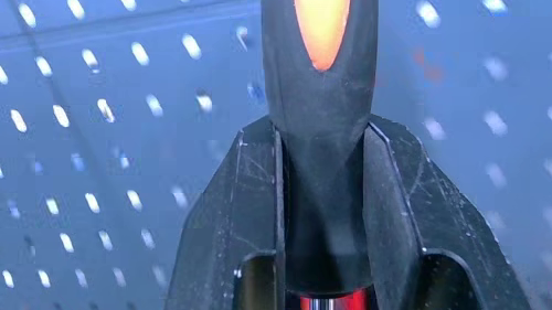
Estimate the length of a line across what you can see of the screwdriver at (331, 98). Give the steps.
Physical size: about 2.0 cm
Edges: (267, 98), (372, 98)
Size in the image = 372 - 267 = 105 px
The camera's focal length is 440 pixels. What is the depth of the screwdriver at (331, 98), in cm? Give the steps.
Distance = focal length * physical size / size in the image = 440 * 2.0 / 105 = 8.4 cm
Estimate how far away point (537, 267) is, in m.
0.199
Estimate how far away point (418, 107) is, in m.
0.181
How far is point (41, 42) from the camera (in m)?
0.192
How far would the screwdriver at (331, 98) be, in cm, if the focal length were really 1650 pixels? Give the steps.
Distance = focal length * physical size / size in the image = 1650 * 2.0 / 105 = 31.4 cm
